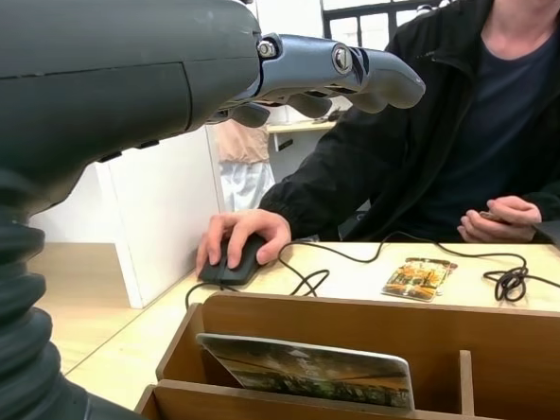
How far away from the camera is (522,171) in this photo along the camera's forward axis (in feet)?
2.381

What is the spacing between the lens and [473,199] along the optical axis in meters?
0.764

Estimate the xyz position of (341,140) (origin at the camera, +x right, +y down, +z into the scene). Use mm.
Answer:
(115, -129, 755)

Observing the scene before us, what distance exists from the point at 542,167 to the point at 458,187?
0.498 feet

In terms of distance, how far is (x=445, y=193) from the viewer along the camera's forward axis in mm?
778

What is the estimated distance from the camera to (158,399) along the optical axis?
138mm

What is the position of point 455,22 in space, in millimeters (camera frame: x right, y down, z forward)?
(313, -336, 702)

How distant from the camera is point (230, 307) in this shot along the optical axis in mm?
155

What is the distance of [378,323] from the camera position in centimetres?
13.6

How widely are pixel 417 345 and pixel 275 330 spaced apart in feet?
0.166

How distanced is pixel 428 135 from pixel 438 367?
0.674m

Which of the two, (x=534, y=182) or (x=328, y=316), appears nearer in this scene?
(x=328, y=316)

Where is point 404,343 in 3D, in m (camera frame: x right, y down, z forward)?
(0.042, 0.046, 0.136)

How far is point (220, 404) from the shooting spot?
13.1cm

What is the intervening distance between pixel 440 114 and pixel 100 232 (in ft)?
2.103

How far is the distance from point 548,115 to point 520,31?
0.152 metres

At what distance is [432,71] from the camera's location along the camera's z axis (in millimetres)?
706

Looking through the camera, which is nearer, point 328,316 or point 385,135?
point 328,316

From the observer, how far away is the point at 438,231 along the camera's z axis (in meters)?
0.801

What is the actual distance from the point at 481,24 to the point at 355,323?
738 mm
